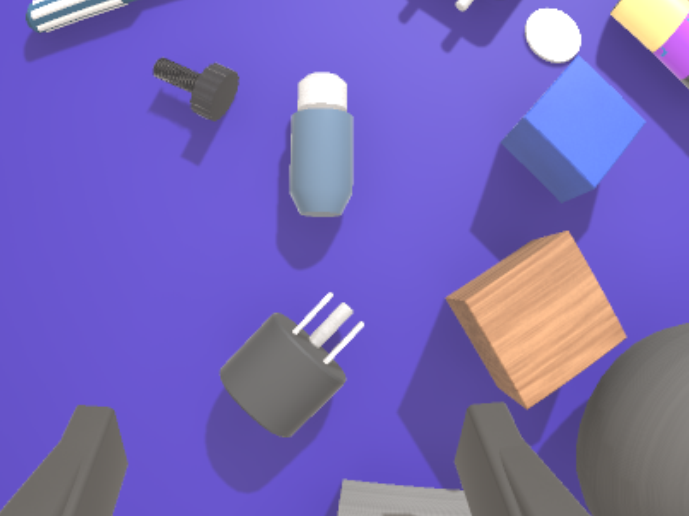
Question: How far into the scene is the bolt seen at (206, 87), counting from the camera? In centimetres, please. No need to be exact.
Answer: Depth: 17 cm.

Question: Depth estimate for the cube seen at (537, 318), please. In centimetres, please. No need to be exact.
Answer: Roughly 15 cm from the viewpoint.

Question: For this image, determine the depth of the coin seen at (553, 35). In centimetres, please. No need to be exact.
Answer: Close to 18 cm.

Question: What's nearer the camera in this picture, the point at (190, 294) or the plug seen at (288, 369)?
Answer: The plug seen at (288, 369) is nearer.

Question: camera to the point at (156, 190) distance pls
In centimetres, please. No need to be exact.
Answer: It's roughly 19 cm from the lens.

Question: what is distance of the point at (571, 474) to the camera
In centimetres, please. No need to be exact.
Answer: Around 18 cm.

